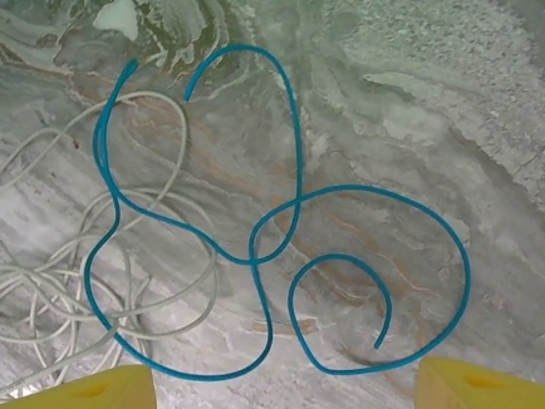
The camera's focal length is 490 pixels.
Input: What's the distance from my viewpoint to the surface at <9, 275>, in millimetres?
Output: 203 millimetres
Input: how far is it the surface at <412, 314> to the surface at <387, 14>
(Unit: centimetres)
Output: 12 centimetres
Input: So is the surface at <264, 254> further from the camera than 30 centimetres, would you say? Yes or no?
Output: no
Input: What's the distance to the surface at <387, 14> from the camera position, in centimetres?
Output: 20 centimetres
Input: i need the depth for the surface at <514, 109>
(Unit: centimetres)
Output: 19 centimetres
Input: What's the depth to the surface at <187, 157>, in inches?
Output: 8 inches
